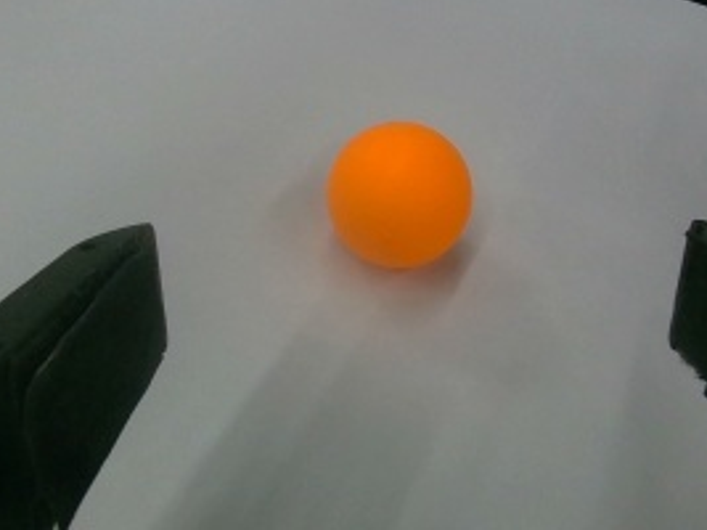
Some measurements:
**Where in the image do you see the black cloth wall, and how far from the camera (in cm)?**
This image doesn't seem to have a black cloth wall in it.

**How wide is the ball, for grasping purposes? Round it.**
4 centimeters

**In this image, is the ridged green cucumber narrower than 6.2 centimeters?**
I don't see a ridged green cucumber.

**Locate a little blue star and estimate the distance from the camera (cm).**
This photo doesn't show any little blue star.

